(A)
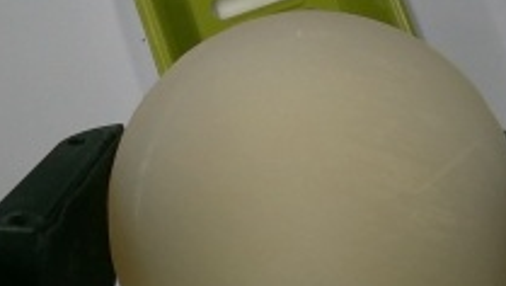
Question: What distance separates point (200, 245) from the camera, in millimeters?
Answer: Approx. 77 millimetres

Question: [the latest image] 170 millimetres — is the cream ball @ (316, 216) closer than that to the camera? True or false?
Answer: True

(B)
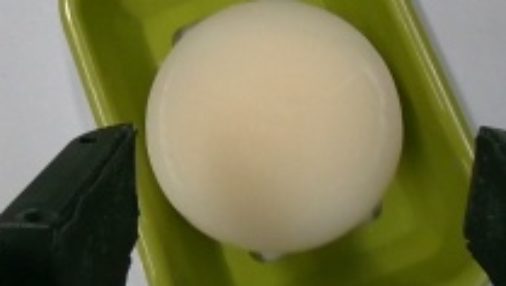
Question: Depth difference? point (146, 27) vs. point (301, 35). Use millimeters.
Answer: Approx. 40 millimetres

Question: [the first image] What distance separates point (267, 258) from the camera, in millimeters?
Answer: Approx. 75 millimetres

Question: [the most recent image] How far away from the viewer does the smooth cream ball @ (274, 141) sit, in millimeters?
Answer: Approx. 127 millimetres

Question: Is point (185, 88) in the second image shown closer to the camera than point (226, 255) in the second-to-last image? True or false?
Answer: False

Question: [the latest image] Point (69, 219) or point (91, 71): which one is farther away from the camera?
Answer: Point (91, 71)

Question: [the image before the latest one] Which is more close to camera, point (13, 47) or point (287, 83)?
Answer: Point (287, 83)

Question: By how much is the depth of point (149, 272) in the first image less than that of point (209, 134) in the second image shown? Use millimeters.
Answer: 49 millimetres

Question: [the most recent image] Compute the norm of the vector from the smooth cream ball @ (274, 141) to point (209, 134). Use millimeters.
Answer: Approx. 16 millimetres

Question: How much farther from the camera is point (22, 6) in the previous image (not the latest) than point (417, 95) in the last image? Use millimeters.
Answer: 89 millimetres

